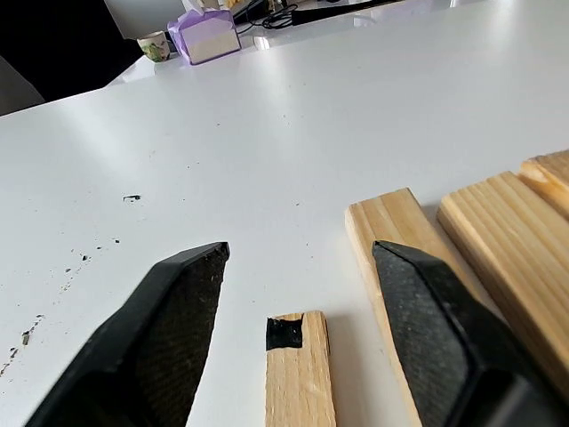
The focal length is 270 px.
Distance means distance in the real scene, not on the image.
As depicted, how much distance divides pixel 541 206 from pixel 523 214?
1.0 centimetres

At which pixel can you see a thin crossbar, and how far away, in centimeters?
(298, 368), 10.8 centimeters

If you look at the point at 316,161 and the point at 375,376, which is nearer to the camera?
the point at 375,376

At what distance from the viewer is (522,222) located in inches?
4.83

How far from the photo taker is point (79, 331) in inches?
5.78

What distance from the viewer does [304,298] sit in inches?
5.41

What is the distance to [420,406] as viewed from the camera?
0.07m

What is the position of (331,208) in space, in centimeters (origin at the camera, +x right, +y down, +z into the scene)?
(2.6, -1.5, 18.1)

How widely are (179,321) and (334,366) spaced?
0.07 metres

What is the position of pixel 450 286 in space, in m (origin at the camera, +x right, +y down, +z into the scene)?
(0.037, 0.013, 0.064)

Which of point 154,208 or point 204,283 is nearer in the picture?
point 204,283

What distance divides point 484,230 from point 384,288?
0.07 m

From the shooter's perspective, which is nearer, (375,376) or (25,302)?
(375,376)

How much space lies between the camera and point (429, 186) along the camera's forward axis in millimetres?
179

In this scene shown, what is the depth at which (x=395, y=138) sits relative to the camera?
0.742 feet

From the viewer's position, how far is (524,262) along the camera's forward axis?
0.362 ft

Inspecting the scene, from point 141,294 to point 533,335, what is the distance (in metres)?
0.13

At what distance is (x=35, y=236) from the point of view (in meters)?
0.22
